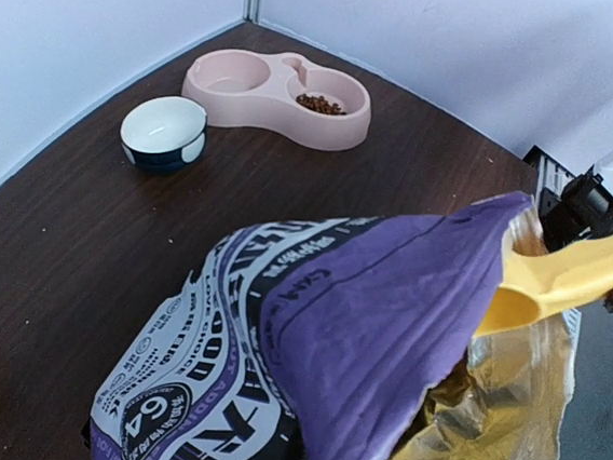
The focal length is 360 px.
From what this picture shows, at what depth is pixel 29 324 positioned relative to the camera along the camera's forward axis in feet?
1.042

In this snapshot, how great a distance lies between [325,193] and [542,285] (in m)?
0.373

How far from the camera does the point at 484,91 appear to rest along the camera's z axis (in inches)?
25.04

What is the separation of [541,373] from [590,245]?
73 millimetres

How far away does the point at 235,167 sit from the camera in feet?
1.579

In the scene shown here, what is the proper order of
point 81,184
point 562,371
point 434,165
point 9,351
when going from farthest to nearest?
point 434,165, point 81,184, point 9,351, point 562,371

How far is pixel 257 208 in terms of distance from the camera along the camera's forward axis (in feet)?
1.471

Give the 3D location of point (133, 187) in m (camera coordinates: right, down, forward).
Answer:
(-0.227, -0.058, 0.439)

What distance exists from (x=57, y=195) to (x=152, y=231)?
0.161 metres

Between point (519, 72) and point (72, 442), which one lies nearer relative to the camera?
point (72, 442)

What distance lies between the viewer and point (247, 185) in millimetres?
468

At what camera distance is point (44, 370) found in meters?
0.296

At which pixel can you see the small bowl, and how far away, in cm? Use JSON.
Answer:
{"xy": [164, 132], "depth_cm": 46.1}

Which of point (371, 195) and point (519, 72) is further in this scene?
point (519, 72)

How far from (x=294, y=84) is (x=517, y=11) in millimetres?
425

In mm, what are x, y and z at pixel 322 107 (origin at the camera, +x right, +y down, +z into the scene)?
(24, -190, 542)

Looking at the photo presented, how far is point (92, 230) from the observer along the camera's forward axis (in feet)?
1.297

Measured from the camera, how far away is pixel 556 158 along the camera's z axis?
0.637m
